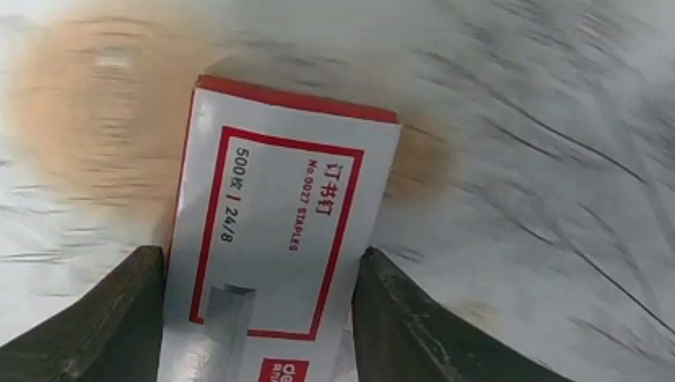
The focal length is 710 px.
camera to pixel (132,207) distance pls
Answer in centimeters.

approx. 14.5 cm

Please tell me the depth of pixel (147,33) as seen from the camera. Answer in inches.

approx. 5.2 in

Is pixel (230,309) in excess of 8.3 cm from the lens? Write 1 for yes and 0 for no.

1

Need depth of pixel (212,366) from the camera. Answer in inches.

approx. 5.6 in

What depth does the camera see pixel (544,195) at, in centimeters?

approx. 15.1 cm

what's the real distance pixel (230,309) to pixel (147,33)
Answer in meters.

approx. 0.056 m

